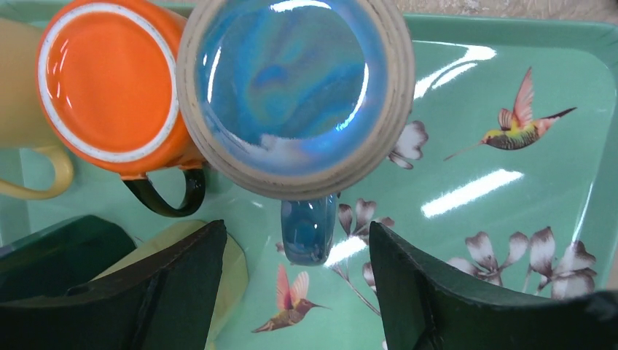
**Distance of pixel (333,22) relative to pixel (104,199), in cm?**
Approximately 24.0 cm.

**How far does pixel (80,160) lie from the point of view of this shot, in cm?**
24.4 cm from the camera.

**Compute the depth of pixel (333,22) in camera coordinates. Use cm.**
I'd estimate 9.5 cm.

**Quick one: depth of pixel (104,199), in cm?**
24.8 cm or so.

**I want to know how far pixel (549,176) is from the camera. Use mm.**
About 206 mm from the camera.

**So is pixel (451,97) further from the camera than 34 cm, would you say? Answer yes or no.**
No

